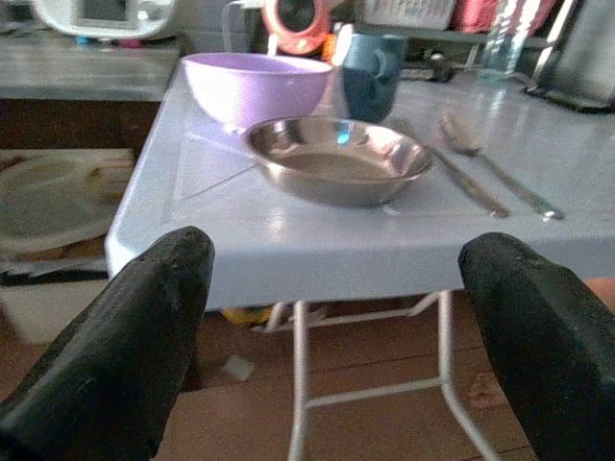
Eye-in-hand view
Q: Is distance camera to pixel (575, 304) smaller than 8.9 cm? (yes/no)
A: Yes.
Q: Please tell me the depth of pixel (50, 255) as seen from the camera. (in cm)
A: I'd estimate 89.3 cm.
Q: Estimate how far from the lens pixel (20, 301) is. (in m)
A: 0.906 m.
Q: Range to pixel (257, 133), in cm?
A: That's 29.6 cm.
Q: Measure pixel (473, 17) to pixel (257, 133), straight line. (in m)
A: About 0.820 m apart.
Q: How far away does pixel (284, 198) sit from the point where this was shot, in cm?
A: The depth is 26.0 cm.
